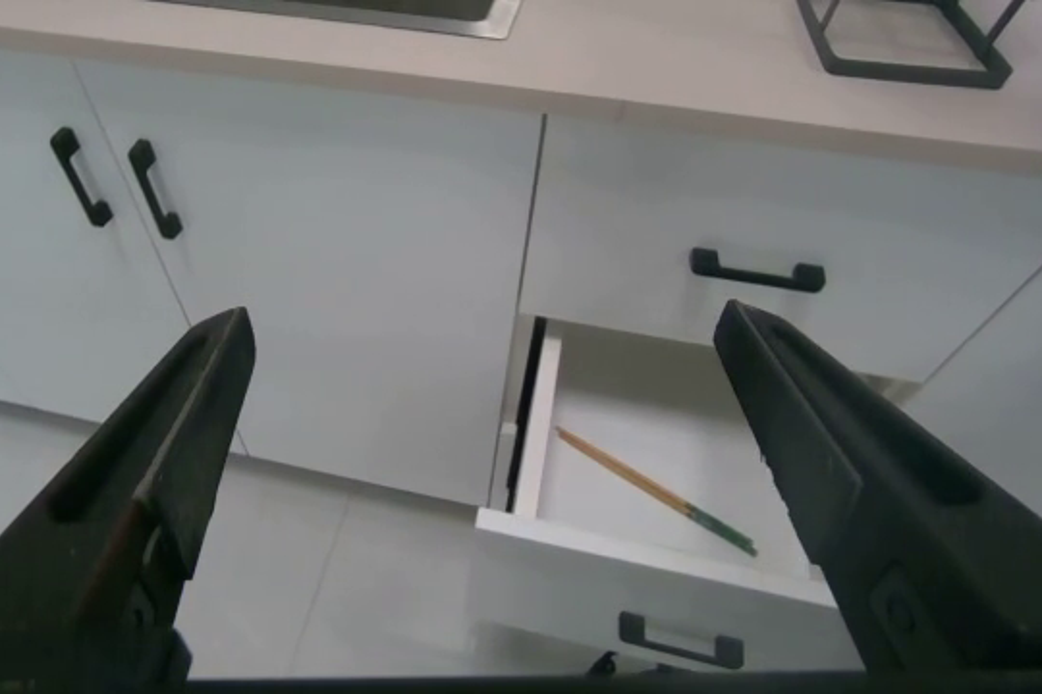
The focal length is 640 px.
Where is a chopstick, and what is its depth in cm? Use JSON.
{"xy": [595, 453], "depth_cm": 72.1}
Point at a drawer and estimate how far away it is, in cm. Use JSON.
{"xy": [931, 238], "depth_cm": 45.7}
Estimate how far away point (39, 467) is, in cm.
110.5
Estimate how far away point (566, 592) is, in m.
0.531
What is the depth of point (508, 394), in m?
0.725
